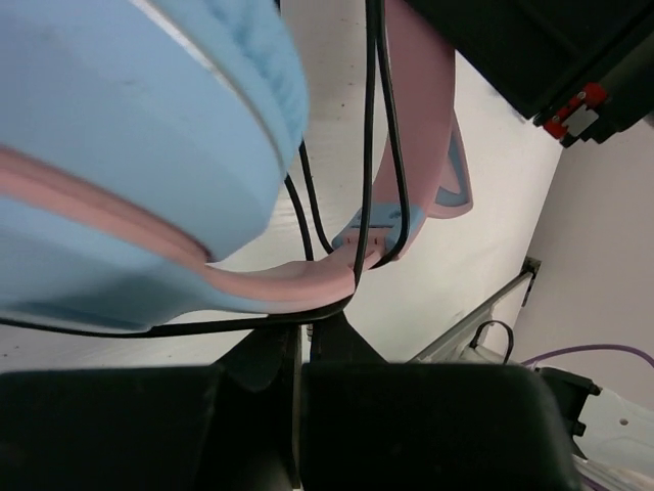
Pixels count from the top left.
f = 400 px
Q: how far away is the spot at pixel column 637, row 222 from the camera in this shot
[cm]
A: 67.3 cm
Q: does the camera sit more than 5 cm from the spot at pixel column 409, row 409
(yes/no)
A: no
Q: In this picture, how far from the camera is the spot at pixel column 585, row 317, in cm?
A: 73.6 cm
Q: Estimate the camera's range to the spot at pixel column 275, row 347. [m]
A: 0.088 m
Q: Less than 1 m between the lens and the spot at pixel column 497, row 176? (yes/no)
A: yes
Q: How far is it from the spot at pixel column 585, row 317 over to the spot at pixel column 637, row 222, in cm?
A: 19.0 cm
